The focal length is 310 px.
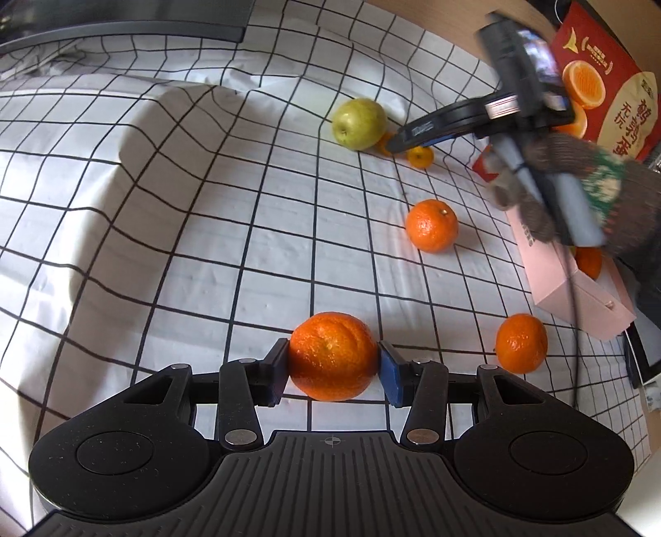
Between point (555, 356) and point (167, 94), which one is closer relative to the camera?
point (167, 94)

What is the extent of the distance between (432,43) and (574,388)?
472mm

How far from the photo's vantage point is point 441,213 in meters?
0.243

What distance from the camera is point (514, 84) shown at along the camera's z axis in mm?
140

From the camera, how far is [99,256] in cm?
14.4

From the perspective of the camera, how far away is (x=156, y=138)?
0.650ft

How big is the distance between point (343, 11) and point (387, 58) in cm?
9.2

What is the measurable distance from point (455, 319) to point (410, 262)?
0.060 m

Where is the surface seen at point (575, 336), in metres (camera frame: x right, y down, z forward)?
(0.304, 0.078, 0.290)

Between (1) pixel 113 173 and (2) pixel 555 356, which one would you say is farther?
(2) pixel 555 356

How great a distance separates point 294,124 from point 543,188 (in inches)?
10.58

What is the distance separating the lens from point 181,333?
15.5 cm

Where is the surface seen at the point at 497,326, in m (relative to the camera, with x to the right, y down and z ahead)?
(0.150, 0.048, 0.246)

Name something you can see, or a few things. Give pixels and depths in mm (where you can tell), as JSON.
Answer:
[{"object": "pink box", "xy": [551, 281], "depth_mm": 273}, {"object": "pear", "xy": [358, 123], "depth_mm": 295}, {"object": "red fruit carton", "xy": [599, 82]}, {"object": "orange", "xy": [588, 260], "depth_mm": 320}, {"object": "bump", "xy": [83, 165], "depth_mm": 154}]

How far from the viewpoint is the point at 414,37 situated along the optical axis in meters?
0.327

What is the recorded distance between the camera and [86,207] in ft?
0.476

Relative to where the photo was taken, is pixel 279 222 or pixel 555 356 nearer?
pixel 279 222

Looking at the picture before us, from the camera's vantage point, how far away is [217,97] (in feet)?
0.910
